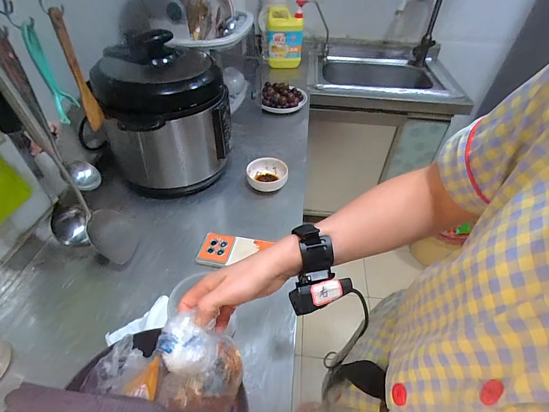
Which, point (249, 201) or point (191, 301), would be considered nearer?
point (191, 301)

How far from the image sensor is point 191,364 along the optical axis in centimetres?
28.9

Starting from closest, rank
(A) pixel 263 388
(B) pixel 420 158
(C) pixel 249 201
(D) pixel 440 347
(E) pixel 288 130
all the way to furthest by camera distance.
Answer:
(D) pixel 440 347 < (A) pixel 263 388 < (C) pixel 249 201 < (E) pixel 288 130 < (B) pixel 420 158

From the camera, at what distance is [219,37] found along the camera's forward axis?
85.2cm

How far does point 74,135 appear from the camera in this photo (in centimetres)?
68.8

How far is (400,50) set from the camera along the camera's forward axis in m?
1.46

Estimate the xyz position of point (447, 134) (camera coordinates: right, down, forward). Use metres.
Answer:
(0.730, -0.303, 1.287)

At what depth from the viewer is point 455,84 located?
5.164 ft

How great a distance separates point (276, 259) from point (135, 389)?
223mm

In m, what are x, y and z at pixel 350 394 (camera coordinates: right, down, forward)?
(0.081, 0.203, 0.328)

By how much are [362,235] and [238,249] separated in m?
0.31

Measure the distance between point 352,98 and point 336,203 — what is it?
0.56 m

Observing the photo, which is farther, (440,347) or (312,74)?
(312,74)

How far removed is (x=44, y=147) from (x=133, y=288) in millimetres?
274

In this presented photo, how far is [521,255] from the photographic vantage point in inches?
6.89

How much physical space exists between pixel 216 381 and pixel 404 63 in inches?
61.75

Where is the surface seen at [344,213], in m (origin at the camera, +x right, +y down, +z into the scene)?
(0.079, 0.008, 0.343)

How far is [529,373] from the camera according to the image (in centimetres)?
14.5

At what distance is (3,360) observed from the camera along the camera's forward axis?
0.46 meters

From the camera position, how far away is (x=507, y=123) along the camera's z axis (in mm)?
240

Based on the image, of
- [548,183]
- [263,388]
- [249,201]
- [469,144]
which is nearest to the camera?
[548,183]

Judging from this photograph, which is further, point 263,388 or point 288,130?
point 288,130

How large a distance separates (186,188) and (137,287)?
0.785 ft
